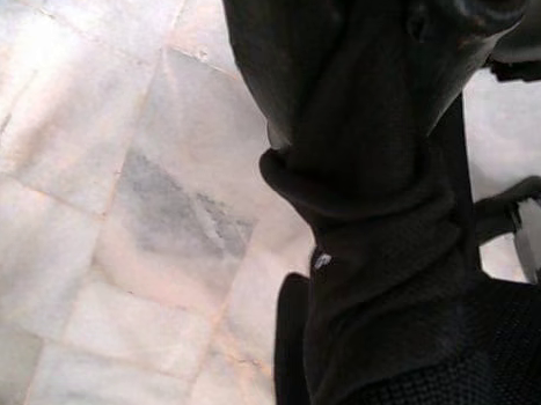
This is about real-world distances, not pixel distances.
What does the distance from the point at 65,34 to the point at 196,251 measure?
384mm

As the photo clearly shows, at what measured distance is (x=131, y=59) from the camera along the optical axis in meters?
0.72

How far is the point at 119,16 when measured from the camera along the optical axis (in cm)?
70.7

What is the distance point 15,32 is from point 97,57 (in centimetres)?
12.5

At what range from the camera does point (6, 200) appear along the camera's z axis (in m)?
0.79

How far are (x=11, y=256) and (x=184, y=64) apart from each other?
44.2cm

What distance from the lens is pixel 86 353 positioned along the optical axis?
0.85 metres

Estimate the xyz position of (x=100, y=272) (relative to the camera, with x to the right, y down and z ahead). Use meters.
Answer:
(-0.287, 0.119, 0.806)

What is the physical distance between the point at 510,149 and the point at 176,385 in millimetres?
702

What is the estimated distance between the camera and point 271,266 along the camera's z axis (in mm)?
788

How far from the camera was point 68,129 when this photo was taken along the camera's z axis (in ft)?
2.47

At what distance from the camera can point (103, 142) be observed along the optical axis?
0.75 meters

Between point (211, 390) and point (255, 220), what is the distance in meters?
0.34

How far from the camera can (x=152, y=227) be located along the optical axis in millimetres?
779

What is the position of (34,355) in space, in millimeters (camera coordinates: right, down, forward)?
(-426, 278, 862)

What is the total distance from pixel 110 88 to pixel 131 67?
46mm

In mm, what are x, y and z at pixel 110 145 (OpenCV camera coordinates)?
(-249, -89, 752)

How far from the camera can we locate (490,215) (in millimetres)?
676
